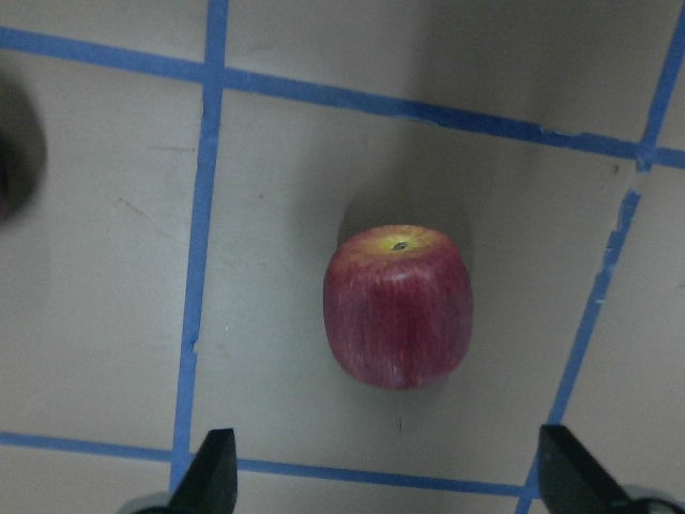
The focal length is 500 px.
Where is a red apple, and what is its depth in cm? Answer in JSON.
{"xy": [398, 299], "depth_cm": 21.9}
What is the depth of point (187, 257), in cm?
25.0
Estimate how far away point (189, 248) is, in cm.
25.1
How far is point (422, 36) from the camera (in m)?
0.220
